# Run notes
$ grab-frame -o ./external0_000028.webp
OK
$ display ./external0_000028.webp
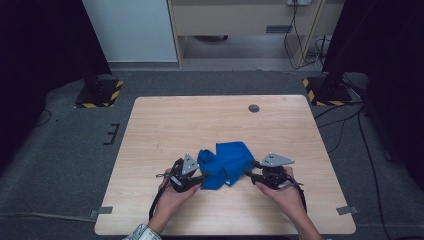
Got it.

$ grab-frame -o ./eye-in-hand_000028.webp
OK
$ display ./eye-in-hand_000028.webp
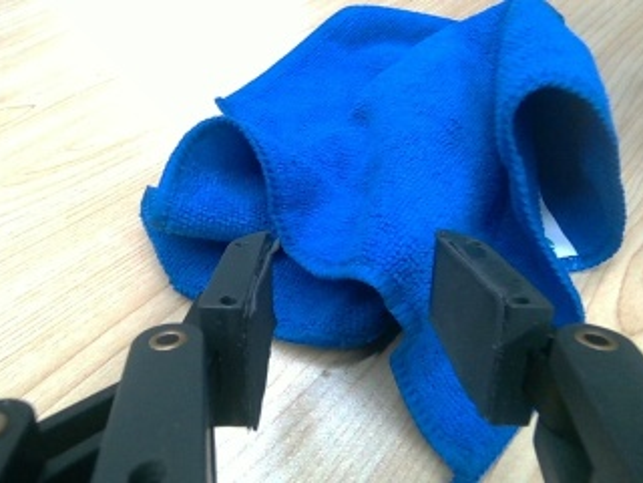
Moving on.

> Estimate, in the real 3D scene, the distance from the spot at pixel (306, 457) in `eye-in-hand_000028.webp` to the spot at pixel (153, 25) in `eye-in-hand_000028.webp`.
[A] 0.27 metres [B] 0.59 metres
A
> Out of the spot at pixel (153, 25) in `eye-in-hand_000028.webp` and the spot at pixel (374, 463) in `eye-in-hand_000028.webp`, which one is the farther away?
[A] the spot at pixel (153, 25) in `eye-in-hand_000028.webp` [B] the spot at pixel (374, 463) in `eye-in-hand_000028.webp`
A
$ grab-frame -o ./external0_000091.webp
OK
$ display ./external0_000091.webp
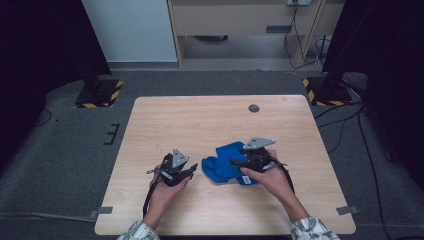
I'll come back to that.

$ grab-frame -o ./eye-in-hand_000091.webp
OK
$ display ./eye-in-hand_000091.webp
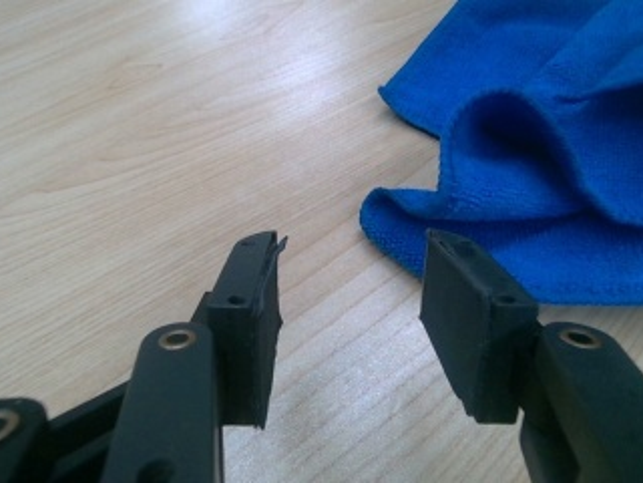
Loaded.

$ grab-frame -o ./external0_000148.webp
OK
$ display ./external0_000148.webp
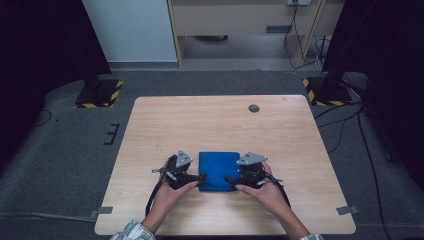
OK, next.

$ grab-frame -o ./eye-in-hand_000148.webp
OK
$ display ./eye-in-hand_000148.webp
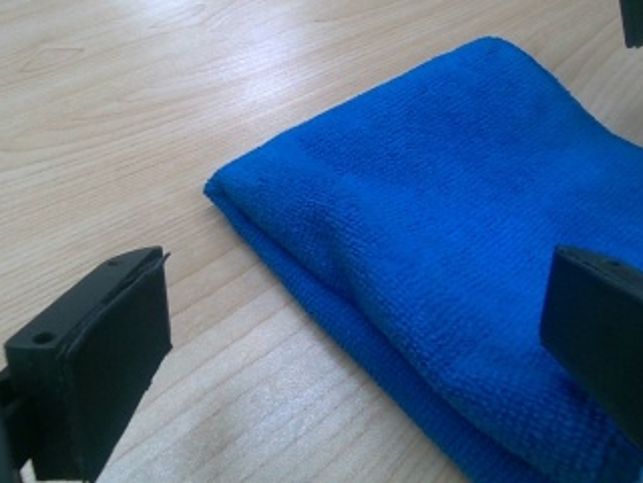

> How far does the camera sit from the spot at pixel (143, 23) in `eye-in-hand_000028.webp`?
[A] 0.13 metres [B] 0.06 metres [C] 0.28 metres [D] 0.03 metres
C
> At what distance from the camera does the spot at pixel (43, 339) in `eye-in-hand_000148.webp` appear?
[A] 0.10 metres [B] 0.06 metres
B
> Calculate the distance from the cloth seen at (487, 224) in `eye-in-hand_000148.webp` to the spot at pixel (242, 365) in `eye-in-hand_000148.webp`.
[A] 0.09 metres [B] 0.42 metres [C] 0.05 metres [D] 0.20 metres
A
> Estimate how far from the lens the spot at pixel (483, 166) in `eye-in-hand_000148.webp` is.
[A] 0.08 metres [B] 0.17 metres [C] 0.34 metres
B
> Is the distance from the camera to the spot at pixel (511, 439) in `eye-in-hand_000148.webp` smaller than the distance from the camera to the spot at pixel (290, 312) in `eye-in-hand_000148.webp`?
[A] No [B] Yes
B
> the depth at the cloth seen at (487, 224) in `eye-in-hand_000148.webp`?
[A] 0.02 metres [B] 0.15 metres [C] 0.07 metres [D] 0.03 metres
B
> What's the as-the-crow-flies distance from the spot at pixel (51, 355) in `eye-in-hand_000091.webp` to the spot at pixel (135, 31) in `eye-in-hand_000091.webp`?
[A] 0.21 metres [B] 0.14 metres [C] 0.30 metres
A
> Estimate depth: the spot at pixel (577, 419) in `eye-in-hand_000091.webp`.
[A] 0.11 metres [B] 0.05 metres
B
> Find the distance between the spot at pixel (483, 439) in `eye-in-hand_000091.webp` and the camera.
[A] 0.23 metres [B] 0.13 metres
B
